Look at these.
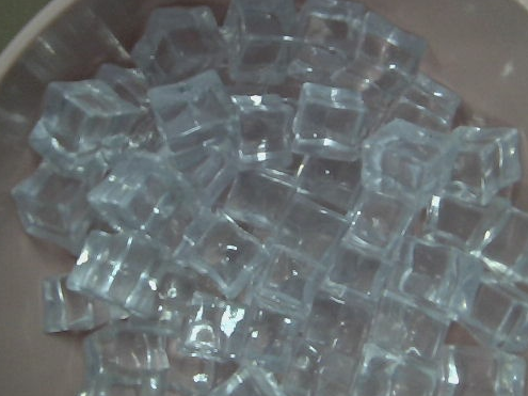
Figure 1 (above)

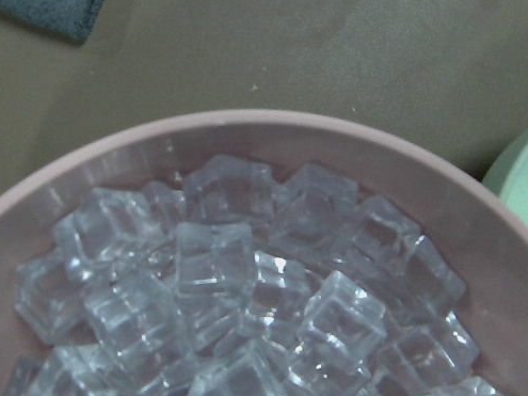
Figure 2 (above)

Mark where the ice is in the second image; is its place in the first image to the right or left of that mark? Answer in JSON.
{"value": "left"}
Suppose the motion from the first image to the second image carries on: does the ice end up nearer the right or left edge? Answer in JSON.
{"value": "right"}
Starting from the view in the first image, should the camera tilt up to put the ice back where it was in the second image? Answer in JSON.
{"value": "yes"}
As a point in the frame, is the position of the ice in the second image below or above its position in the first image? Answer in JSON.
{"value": "below"}
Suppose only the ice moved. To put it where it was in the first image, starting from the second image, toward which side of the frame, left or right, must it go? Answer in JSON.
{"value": "left"}
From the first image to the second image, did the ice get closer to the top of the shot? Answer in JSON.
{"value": "no"}
